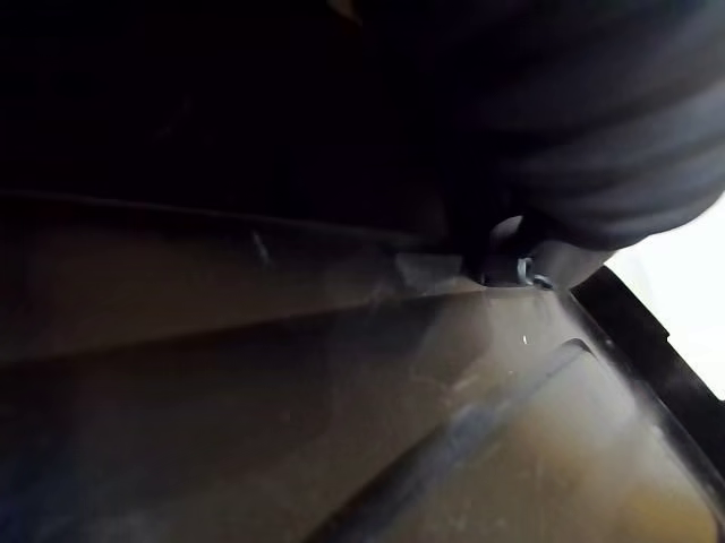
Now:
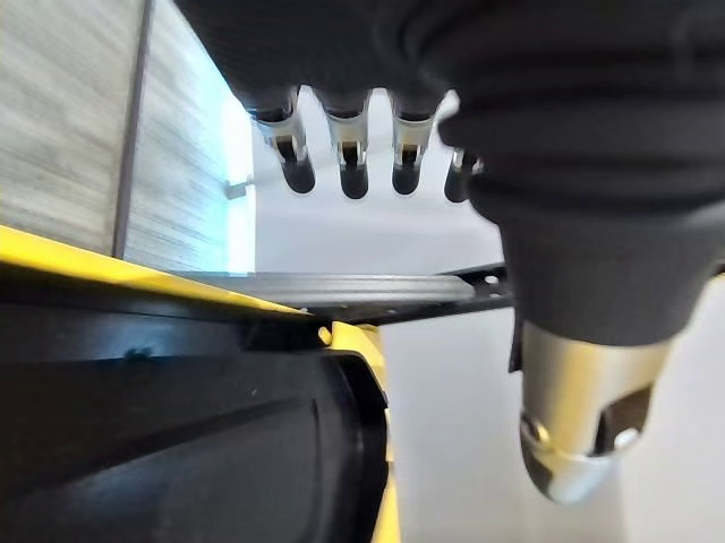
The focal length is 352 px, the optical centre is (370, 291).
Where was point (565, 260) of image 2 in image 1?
on the gripper
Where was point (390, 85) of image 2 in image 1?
on the gripper
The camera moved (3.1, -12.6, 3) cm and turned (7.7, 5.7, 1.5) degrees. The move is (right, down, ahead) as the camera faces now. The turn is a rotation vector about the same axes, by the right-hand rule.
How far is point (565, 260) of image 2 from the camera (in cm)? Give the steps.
Same point in image 1: it moves with the camera, so can't triangulate
Depth ≈ 5.6 cm
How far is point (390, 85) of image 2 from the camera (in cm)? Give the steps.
Same point in image 1: it moves with the camera, so can't triangulate
Depth ≈ 7.5 cm
